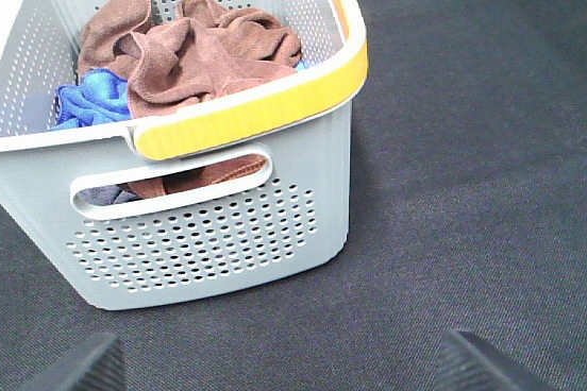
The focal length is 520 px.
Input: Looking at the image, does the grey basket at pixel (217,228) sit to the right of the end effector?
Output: no
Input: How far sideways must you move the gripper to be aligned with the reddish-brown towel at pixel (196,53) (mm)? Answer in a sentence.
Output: With respect to the gripper tips, the lateral displacement of the reddish-brown towel at pixel (196,53) is 74 mm left.
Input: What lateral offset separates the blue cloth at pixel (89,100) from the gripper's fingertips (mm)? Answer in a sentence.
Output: Lining my fingers up with the blue cloth at pixel (89,100) takes a sideways move of 168 mm left.
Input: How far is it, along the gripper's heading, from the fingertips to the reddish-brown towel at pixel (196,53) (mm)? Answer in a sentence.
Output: In the gripper's forward direction, the gap from the tips to the reddish-brown towel at pixel (196,53) measures 436 mm.
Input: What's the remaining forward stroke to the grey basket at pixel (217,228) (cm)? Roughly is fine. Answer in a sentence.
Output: Along the tool axis, the grey basket at pixel (217,228) sits beyond the tool tip by 24 cm.
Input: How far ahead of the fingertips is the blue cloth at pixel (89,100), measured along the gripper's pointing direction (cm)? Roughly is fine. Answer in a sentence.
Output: Along where the gripper points, the separation between its tips and the blue cloth at pixel (89,100) is 40 cm.
